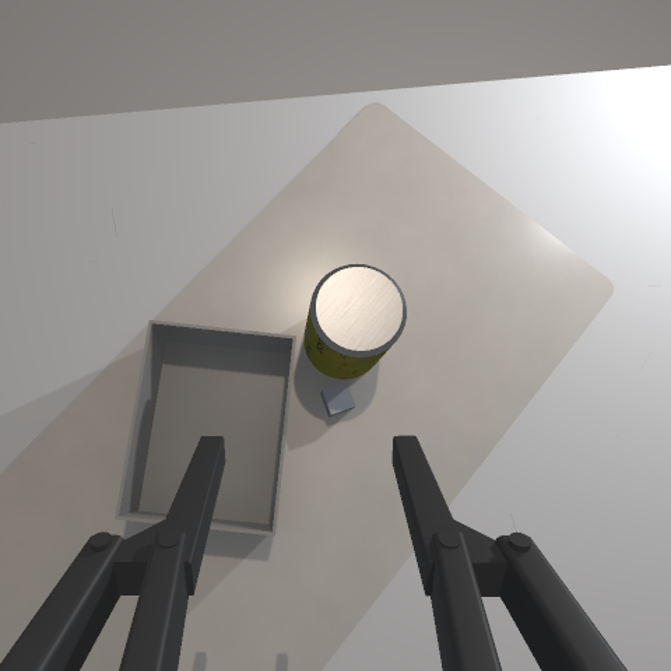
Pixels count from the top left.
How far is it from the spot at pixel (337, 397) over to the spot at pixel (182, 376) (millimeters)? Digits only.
143

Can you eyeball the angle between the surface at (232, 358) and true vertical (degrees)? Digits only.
90

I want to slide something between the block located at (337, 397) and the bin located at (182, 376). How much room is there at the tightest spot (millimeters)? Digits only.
28

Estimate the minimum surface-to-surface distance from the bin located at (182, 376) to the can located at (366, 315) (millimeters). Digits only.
10

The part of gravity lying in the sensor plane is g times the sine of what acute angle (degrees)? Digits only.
15

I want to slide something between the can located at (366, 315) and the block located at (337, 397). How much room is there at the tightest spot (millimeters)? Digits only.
5

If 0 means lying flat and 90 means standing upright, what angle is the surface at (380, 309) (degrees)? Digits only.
0

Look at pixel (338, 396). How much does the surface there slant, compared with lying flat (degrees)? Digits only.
0

